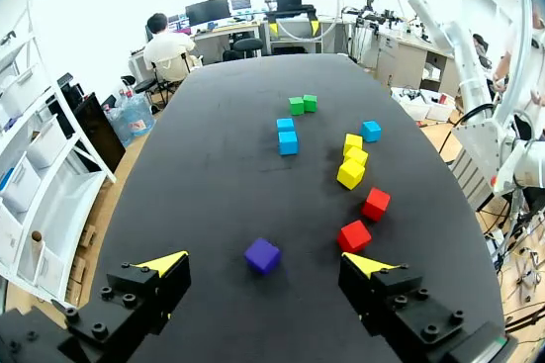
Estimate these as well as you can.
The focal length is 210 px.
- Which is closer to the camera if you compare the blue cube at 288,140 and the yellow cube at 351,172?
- The yellow cube.
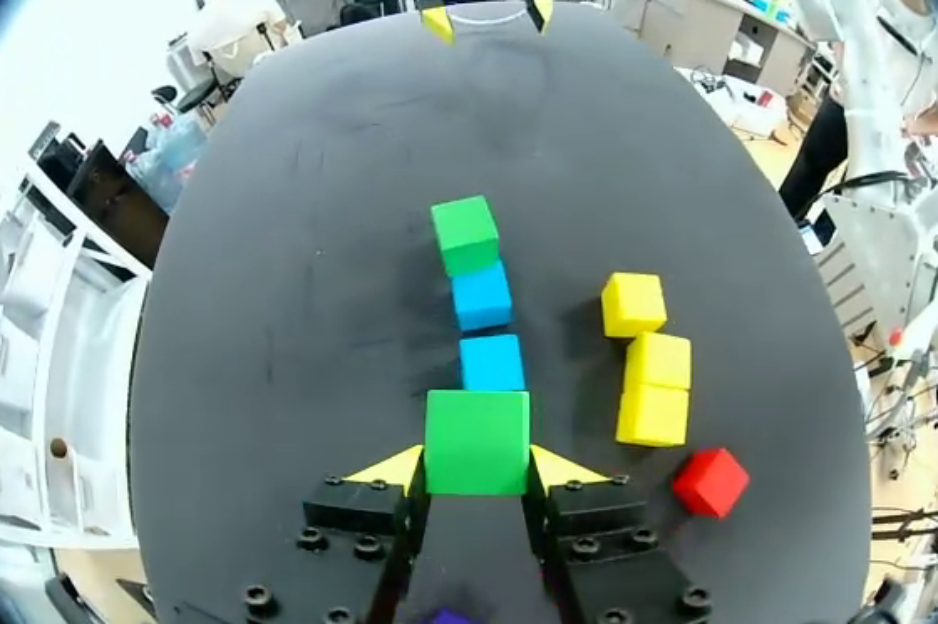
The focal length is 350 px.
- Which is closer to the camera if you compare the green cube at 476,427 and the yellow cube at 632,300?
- The green cube.
